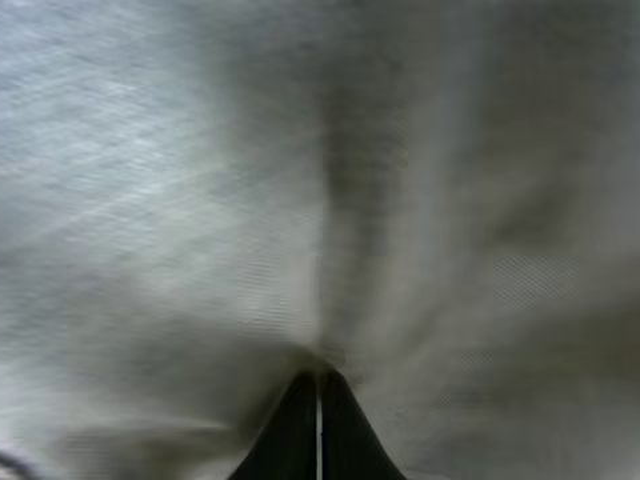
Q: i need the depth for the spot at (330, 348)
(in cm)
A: 10
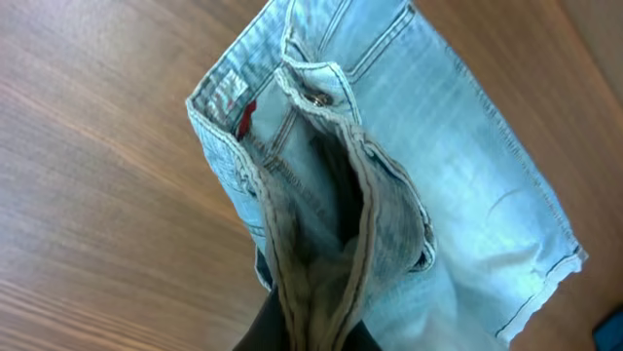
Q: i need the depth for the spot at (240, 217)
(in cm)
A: 28
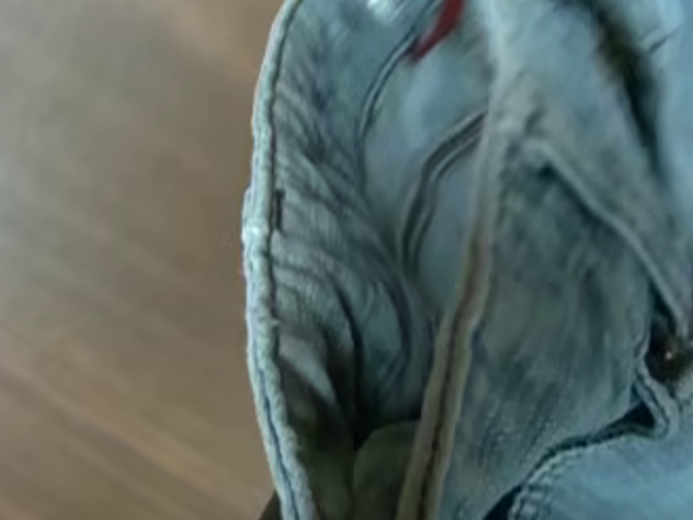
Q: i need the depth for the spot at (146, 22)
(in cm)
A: 23
